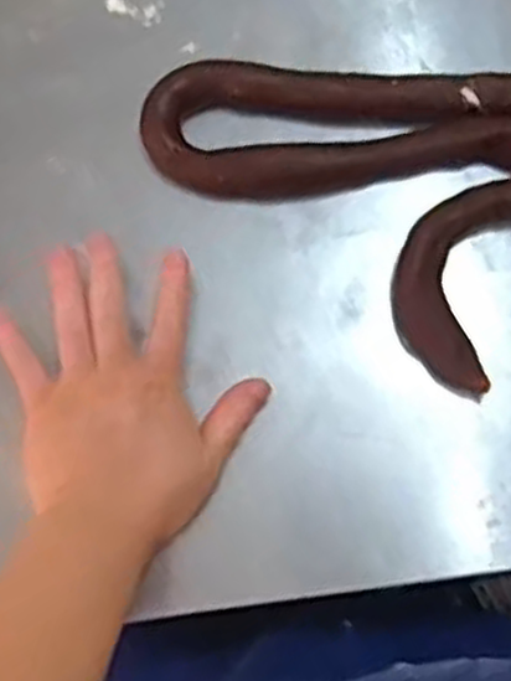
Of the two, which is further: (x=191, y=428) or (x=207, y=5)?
(x=207, y=5)

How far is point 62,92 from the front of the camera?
605mm

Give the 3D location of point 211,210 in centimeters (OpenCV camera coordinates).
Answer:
(-2.7, -7.9, 58.1)

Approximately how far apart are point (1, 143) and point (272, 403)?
9.28 inches

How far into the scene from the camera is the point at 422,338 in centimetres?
55.3

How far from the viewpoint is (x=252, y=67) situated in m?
0.58

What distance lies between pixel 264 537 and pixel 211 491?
3.9cm

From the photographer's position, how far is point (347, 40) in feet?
1.98

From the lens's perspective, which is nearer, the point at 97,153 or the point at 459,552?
the point at 459,552

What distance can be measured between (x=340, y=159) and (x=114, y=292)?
161mm

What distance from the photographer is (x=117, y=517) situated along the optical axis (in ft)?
1.65

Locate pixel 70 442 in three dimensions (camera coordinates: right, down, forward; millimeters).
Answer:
(-98, 53, 513)

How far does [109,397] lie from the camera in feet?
1.71

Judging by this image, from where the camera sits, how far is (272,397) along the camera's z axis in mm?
560

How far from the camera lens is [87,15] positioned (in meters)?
0.62

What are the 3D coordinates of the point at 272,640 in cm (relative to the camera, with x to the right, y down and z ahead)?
(1.0, 18.3, 60.9)

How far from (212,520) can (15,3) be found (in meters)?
0.36

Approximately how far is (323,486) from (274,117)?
0.728 ft

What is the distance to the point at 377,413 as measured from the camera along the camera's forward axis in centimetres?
55.6

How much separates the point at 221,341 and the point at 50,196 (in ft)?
0.46

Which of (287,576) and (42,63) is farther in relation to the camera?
(42,63)
